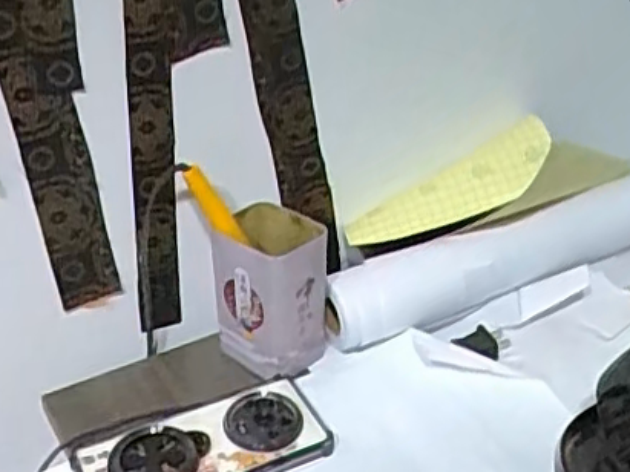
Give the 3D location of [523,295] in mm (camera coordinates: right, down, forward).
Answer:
(176, 50, 737)

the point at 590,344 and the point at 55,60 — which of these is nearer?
the point at 55,60

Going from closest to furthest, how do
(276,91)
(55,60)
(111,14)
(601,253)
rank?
(111,14)
(55,60)
(276,91)
(601,253)

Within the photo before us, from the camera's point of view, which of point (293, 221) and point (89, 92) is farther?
point (293, 221)

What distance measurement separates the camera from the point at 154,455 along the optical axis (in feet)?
1.899

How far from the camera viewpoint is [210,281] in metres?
0.669

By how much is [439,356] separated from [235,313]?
159 mm

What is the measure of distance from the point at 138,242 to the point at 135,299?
47 millimetres

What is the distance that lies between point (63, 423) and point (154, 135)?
23.3cm

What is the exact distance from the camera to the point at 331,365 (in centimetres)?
67.8

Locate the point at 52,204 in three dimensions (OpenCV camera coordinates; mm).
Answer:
(-184, -22, 608)

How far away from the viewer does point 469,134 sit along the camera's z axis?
0.839 metres

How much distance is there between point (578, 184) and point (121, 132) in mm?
396

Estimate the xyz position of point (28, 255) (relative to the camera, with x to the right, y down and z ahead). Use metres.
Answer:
(-0.206, 0.014, 0.621)

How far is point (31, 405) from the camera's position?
654 mm

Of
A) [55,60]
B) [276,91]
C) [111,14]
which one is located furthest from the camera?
[276,91]

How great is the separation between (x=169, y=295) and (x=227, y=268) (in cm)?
8.1

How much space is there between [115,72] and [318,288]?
0.698 ft

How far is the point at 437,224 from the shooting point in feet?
2.402

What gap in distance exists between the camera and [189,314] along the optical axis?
705 mm

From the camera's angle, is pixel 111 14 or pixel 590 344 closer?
pixel 111 14

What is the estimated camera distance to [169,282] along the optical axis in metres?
0.694

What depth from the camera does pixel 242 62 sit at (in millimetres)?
616
